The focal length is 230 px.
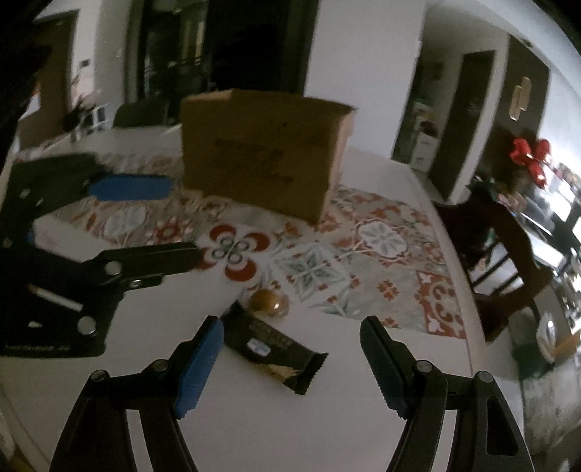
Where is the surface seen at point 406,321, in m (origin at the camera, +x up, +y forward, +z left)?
(-0.086, 0.208, -0.119)

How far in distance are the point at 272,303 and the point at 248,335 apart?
0.04 meters

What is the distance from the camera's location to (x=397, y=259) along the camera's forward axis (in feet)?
0.93

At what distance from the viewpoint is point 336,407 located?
13.9 centimetres

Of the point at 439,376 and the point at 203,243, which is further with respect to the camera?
the point at 203,243

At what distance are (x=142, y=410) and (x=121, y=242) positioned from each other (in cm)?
26.6

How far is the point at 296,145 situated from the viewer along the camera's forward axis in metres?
0.26

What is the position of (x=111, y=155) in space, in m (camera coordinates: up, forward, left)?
(0.244, 0.496, 0.510)

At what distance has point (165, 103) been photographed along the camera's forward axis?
0.73 metres

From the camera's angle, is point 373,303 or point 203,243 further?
point 203,243

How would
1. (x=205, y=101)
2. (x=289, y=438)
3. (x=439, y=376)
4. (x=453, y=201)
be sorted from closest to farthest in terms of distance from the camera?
(x=439, y=376) → (x=289, y=438) → (x=205, y=101) → (x=453, y=201)

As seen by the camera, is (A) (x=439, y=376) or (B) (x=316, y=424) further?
(B) (x=316, y=424)

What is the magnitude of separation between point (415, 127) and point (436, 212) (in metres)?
3.47

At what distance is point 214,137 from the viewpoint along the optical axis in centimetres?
28.5

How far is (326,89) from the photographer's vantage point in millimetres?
1176

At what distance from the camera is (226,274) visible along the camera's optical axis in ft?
0.76

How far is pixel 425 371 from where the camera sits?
64 millimetres

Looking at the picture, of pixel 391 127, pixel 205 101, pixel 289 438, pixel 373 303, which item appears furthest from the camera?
pixel 391 127

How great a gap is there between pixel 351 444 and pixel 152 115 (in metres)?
1.09

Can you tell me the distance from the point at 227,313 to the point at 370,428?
152mm

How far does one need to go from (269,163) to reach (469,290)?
32.2 centimetres

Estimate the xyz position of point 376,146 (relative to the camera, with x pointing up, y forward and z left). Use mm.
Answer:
(566, 1323, -531)

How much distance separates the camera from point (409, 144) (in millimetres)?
3119
